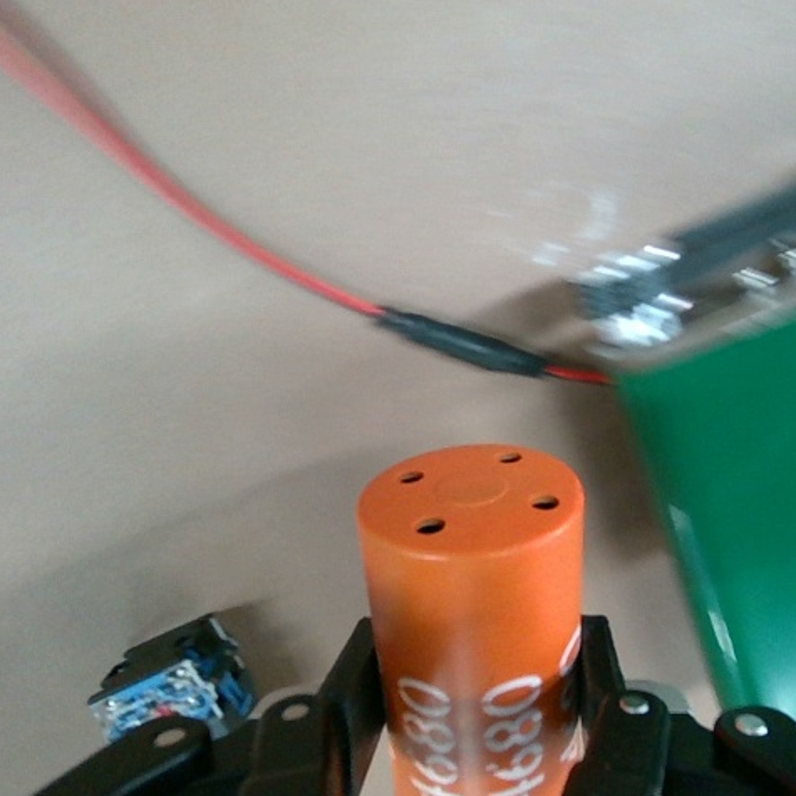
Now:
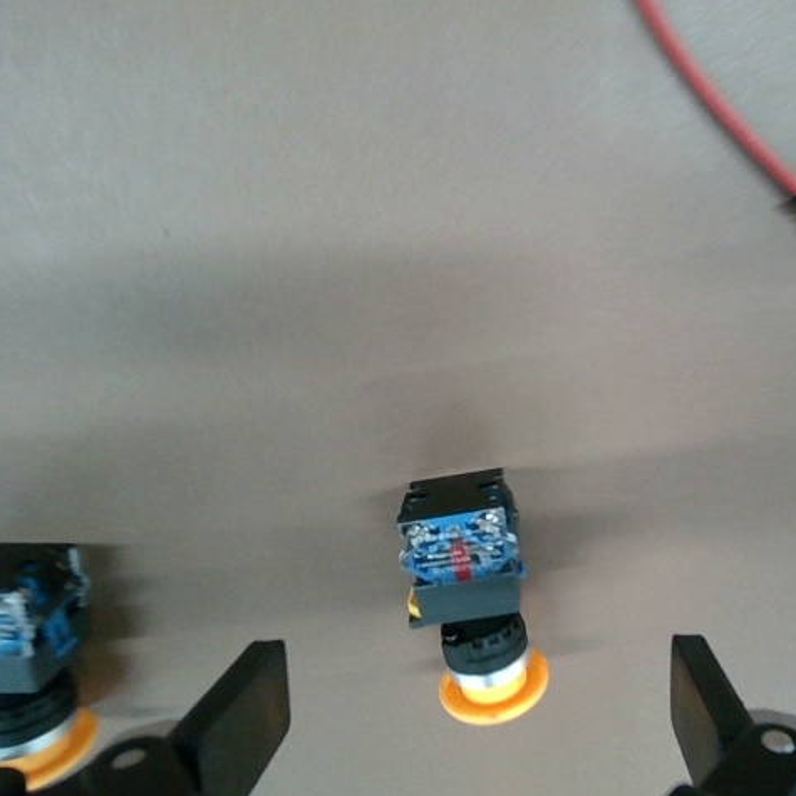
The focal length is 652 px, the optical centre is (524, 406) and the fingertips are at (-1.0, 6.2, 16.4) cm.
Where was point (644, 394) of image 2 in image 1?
[317, 512]
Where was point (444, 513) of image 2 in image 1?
[133, 682]
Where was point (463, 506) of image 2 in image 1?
[152, 670]
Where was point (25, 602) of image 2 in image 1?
out of view
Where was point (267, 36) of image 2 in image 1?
out of view
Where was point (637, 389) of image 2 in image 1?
[309, 510]
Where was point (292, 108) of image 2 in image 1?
out of view
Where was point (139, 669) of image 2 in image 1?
out of view
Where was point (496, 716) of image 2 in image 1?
out of view
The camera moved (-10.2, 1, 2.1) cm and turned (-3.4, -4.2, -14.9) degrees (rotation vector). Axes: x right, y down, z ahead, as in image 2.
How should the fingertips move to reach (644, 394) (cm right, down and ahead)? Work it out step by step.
Match in image 1: (317, 512)
Lens distortion: small
With the camera's turn undone = (317, 512) rotated by (3.4, 4.2, 14.9) degrees = (354, 422)
Disparity in x = 354 - 644 = -290 px
Pixels from centre = 354 - 524 = -170 px
Depth = (focal length × move right - pixels from centre × move ahead) / disparity = (652 × (-10.2) - (-170) × 2.1) / (-290) = (-6650.4 - (-357)) / (-290) = -6293.4 / (-290) = 21.7 cm
Right of the camera = (x - centre x) × depth / focal length = (644 - 524) × 21.7 / 652 = 4.0 cm
Down from the camera = (y - centre y) × depth / focal length = (394 - 406) × 21.7 / 652 = -0.4 cm
From the fingertips = (right, down, depth) - fingertips = (4.0, -0.4, 21.7) - (-1.0, 6.2, 16.4) = (5.0, -6.6, 5.3) cm
Would closing now pinch that exact spot? no
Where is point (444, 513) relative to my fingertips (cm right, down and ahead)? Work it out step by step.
Match in image 1: (133, 682)
Lens distortion: small
With the camera's turn undone = (133, 682) rotated by (3.4, 4.2, 14.9) degrees = (153, 531)
Disparity in x = 153 - 444 = -291 px
Pixels from centre = 153 - 524 = -371 px
Depth = (focal length × move right - pixels from centre × move ahead) / disparity = (652 × (-10.2) - (-371) × 2.1) / (-291) = (-6650.4 - (-779.1)) / (-291) = -5871.3 / (-291) = 20.2 cm
Right of the camera = (x - centre x) × depth / focal length = (444 - 524) × 20.2 / 652 = -2.5 cm
Down from the camera = (y - centre y) × depth / focal length = (513 - 406) × 20.2 / 652 = 3.3 cm
From the fingertips = (right, down, depth) - fingertips = (-2.5, 3.3, 20.2) - (-1.0, 6.2, 16.4) = (-1.5, -2.9, 3.8) cm
Would closing now pinch that exact spot? no
